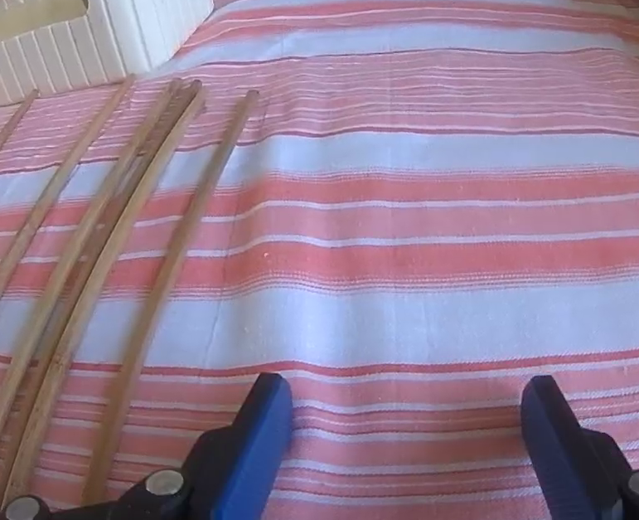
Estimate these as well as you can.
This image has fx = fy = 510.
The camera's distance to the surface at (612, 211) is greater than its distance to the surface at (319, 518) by 0.051m.
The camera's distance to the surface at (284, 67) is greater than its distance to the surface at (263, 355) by 0.118m.
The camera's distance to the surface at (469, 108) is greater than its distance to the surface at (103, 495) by 0.094m.
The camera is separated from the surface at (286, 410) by 0.115m.
